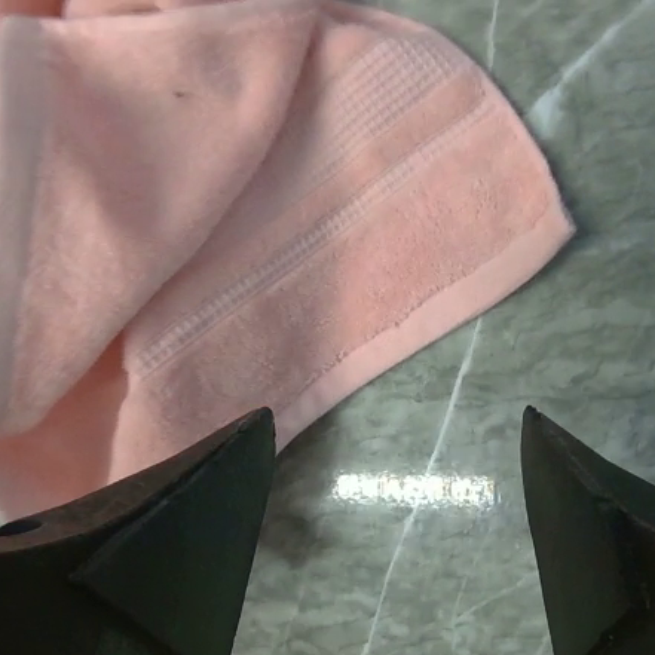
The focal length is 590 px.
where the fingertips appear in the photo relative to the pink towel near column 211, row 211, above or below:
Below.
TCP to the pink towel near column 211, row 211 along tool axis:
4.1 inches.
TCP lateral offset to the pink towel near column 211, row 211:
Left: 2.9 inches.
